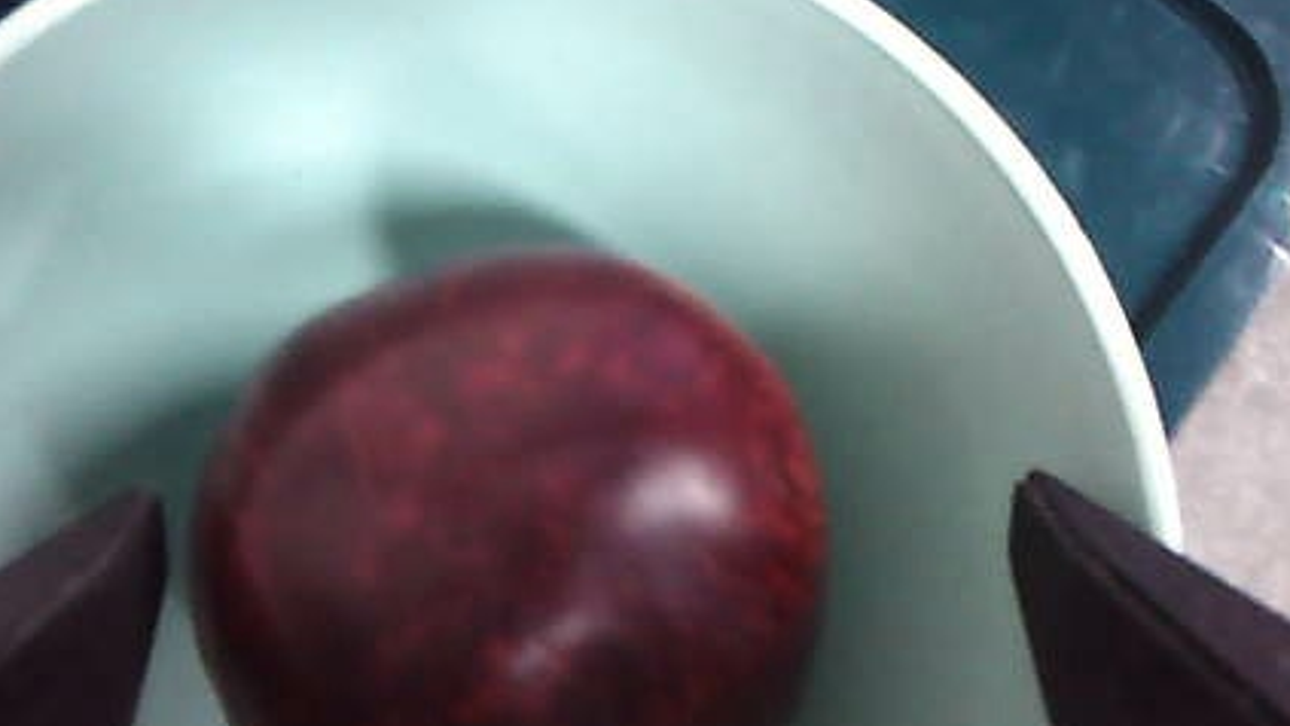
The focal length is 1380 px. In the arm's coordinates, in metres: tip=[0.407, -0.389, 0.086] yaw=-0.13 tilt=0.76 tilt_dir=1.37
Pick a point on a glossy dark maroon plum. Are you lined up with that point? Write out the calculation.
Glossy dark maroon plum: at (510, 608)
Where the gripper would land, going straight down: (604, 519)
Error right in the image ~ -0.008 m
Error up in the image ~ -0.009 m
Image right, in the arm's axes = (cos(yaw), sin(yaw)) = (cos(-0.13), sin(-0.13)) = (0.992, -0.130)
Image up, in the arm's axes = (-sin(yaw), cos(yaw)) = (0.130, 0.992)
Move = error right * image right + error up * image up = -0.008 * (0.992, -0.130) + (-0.009) * (0.130, 0.992) = (-0.009, -0.008) m
Target = tip + move = (0.407, -0.389) + (-0.009, -0.008) = (0.398, -0.397) m
Length of the move = sqrt((-0.009)**2 + (-0.008)**2) = 0.012 m
Lined up (within 0.02 m)? 0.012 < 0.02, so yes
